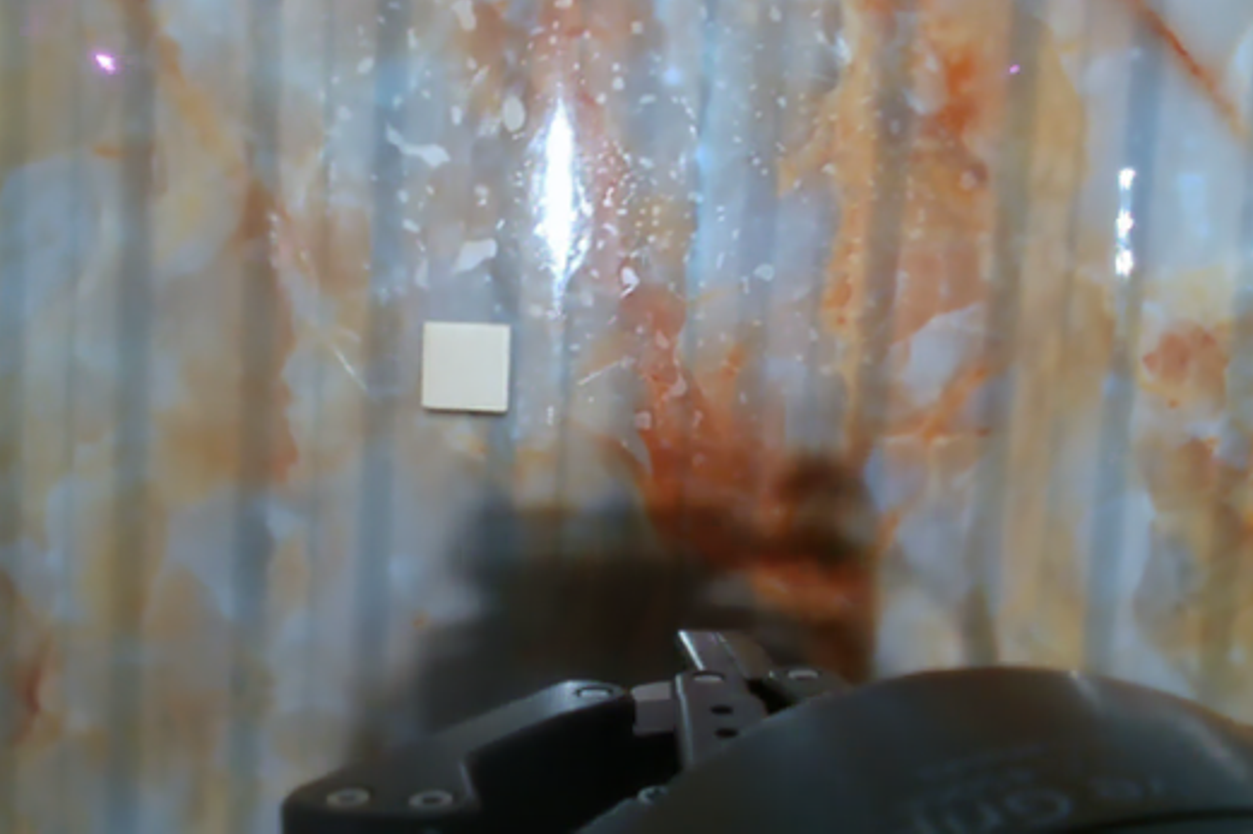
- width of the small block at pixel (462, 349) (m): 0.03
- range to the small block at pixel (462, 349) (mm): 372
